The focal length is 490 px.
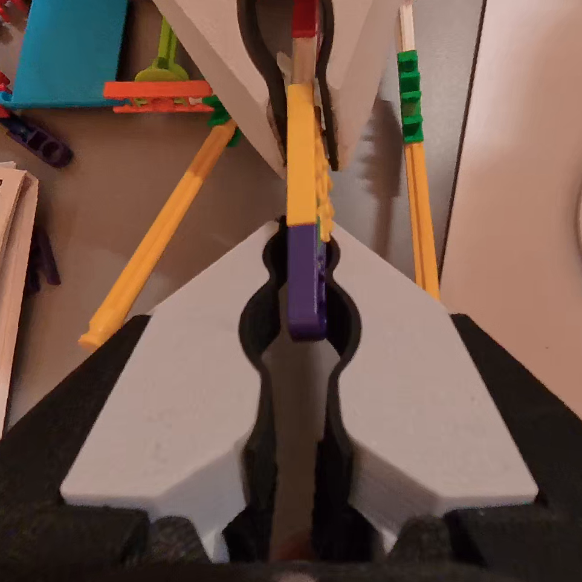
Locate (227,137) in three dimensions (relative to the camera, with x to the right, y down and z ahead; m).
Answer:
(-0.020, -0.050, 0.156)

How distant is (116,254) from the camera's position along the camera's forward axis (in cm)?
18.2

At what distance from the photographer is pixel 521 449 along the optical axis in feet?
0.23

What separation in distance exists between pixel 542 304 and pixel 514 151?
0.06 m

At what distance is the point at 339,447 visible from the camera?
7.4cm

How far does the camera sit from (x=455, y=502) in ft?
0.21

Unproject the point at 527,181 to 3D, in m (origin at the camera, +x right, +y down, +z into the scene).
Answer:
(0.086, -0.040, 0.172)

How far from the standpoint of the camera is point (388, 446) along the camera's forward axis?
0.07 metres

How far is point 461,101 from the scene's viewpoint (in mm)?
180

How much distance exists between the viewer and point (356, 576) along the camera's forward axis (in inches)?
2.09

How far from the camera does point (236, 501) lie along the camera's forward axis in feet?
0.24

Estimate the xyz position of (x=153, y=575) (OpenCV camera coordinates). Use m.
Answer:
(-0.014, 0.030, 0.053)

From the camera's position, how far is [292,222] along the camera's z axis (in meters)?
0.11
